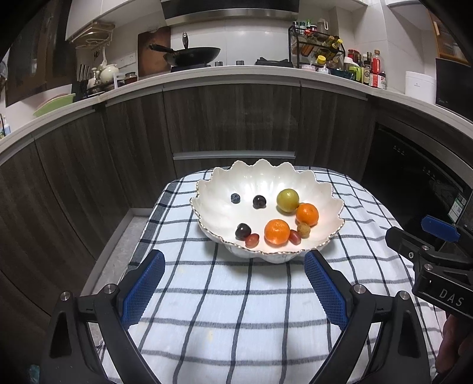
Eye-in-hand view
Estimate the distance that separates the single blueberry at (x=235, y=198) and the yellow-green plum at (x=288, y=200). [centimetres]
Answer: 11.6 centimetres.
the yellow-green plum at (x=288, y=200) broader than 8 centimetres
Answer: No.
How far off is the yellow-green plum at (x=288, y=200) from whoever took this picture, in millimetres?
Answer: 354 millimetres.
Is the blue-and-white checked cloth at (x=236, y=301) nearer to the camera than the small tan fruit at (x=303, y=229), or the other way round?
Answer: The blue-and-white checked cloth.
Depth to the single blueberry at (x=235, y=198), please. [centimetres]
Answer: 40.2 centimetres.
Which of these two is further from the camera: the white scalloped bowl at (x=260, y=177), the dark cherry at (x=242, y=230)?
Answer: The white scalloped bowl.
